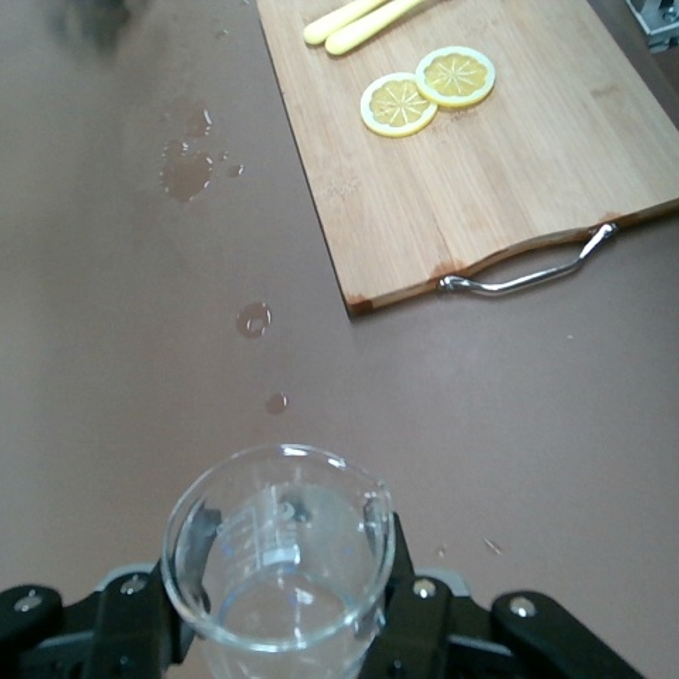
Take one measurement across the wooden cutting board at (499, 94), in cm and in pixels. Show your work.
Physical span ≈ 23.8 cm
Edge pixels: (301, 159), (622, 54)
Apparent span = sqrt((622 - 301)^2 + (159 - 54)^2) = 338 px
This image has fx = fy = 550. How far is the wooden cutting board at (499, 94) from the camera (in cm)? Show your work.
Distance from the camera = focal length * physical span / apparent span = 550 * 23.8 / 338 = 38.7 cm
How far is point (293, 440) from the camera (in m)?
0.345
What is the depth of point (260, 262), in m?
0.401
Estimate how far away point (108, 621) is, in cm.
10.3
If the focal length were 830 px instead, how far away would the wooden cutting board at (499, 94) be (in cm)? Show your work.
Distance from the camera = focal length * physical span / apparent span = 830 * 23.8 / 338 = 58.4 cm
